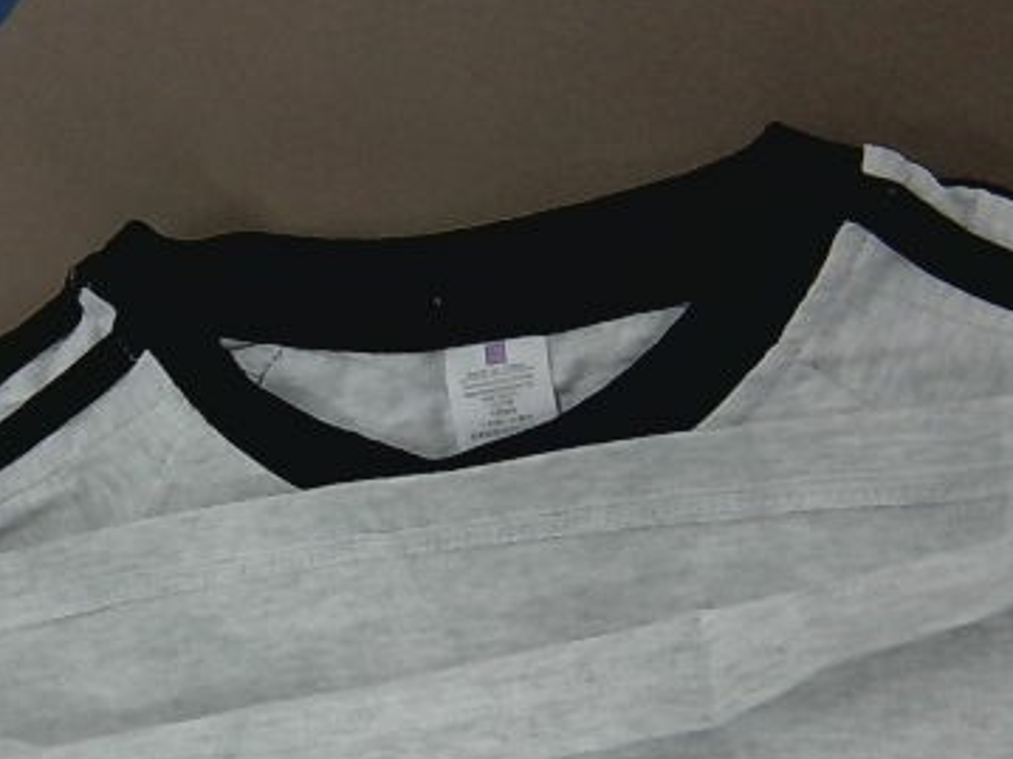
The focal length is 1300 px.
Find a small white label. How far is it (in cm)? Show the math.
Location: (500, 385)
Opposite edges: (449, 400), (552, 383)
Size in pixels = √((552 - 449)² + (400 - 383)²) = 104 px
True size ≈ 2.6 cm
Distance from the camera = focal length × true size / size in pixels = 1300 × 2.6 / 104 = 32.5 cm
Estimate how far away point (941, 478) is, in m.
0.291
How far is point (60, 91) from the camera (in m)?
0.352
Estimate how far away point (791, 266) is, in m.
0.295
